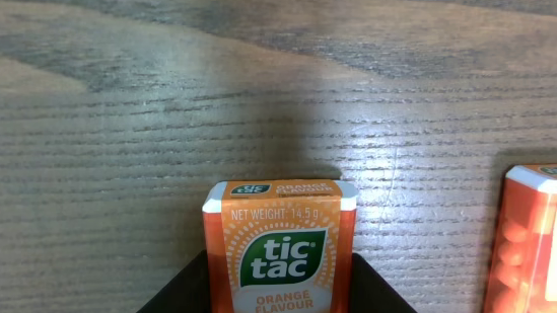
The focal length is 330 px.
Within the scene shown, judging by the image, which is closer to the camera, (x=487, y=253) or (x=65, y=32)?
(x=65, y=32)

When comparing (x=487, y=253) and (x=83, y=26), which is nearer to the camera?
(x=83, y=26)

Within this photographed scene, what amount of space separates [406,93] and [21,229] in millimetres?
115

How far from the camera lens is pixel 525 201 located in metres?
0.091

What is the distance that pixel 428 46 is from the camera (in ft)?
0.289

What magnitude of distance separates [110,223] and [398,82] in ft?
0.295

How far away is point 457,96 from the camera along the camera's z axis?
0.300ft

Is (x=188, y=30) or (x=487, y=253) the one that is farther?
(x=487, y=253)

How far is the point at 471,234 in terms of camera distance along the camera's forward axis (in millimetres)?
101

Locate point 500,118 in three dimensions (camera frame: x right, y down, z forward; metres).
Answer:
(0.063, -0.011, 0.094)

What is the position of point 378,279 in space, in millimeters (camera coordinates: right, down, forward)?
(22, 27, 74)

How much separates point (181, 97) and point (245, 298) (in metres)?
0.054

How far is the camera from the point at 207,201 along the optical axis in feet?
0.260

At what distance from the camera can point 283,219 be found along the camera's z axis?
0.078m

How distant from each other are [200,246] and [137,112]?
0.138ft

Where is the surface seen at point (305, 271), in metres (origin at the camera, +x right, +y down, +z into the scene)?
(0.007, 0.028, 0.081)

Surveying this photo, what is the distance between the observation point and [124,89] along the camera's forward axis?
0.280 feet

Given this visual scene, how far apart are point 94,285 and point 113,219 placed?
0.88 inches

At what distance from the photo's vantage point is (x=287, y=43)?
3.36 inches

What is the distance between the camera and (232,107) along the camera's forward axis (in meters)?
0.088

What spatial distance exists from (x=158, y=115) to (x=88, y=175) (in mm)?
26
